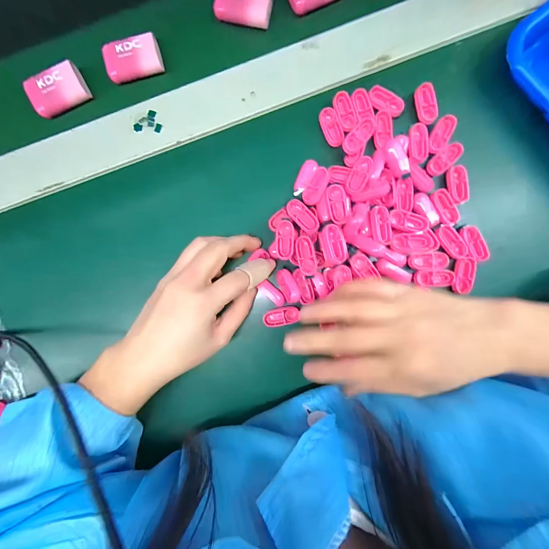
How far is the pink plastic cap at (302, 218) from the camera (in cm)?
23.5
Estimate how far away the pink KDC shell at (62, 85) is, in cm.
25.2
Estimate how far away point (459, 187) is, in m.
0.24
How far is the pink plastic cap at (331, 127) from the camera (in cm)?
24.4
